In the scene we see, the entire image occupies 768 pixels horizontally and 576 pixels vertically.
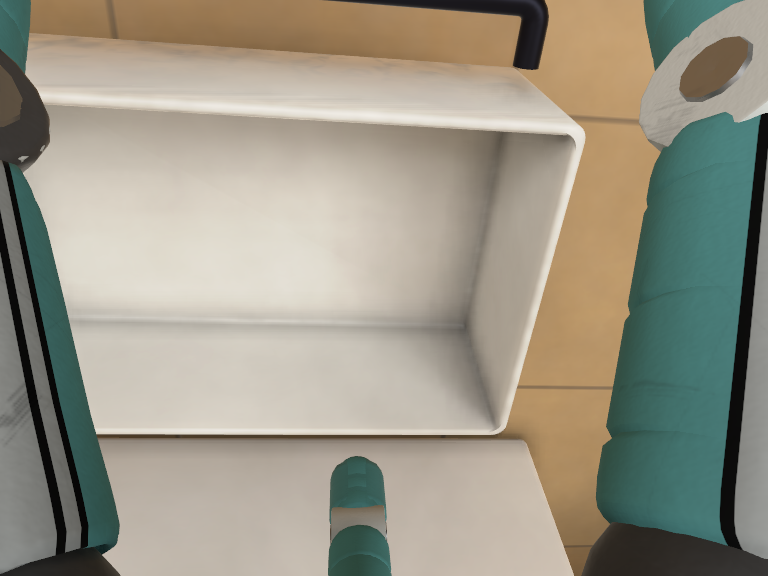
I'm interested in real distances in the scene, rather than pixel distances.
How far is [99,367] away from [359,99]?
355 mm

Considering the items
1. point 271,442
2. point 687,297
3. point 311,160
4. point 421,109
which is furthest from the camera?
point 271,442

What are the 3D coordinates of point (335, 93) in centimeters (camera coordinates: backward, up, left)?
(-37.7, 12.6, 3.1)

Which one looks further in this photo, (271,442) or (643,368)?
(271,442)

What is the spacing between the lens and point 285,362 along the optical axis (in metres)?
0.563

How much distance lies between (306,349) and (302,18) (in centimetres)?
30.7

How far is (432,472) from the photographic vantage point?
29.78 inches

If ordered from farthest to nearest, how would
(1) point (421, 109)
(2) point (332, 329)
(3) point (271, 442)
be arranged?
(3) point (271, 442), (2) point (332, 329), (1) point (421, 109)

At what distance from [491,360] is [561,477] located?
44.8cm

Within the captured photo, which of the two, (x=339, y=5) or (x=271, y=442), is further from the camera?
(x=271, y=442)

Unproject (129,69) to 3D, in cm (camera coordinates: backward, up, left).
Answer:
(-38.5, 14.5, 16.9)

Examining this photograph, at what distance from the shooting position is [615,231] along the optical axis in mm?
653

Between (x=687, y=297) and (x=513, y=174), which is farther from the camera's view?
(x=513, y=174)

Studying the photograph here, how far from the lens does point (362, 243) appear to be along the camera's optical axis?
57.2cm

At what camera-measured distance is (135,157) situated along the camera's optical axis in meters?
0.508

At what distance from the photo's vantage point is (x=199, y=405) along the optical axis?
1.662 ft

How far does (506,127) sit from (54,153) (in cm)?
38.7

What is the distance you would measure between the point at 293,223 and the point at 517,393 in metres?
0.404

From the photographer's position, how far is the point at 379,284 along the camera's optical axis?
0.599 meters

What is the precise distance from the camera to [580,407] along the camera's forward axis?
0.804 meters

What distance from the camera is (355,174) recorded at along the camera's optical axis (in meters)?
0.532

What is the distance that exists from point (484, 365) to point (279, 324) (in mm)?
217

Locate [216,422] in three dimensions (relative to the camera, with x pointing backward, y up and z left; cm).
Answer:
(-49.2, -11.4, 14.2)
